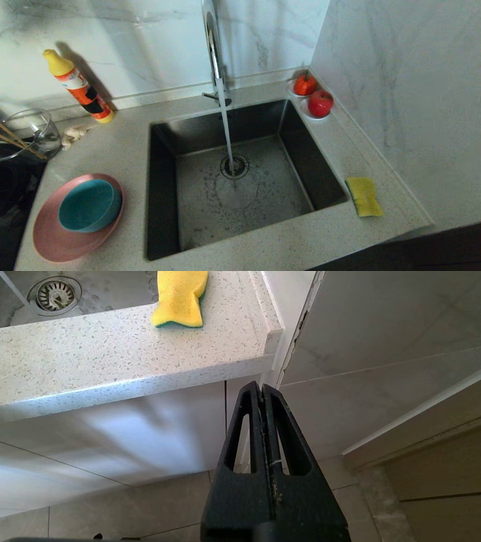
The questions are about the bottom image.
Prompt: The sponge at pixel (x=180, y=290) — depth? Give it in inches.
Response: 12.7 inches

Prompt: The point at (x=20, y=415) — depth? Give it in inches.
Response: 12.1 inches

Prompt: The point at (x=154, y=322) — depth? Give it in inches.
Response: 12.3 inches

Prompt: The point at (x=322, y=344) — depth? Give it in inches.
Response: 11.7 inches

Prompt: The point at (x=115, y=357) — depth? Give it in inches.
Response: 12.0 inches

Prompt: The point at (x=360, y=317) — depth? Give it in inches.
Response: 10.6 inches

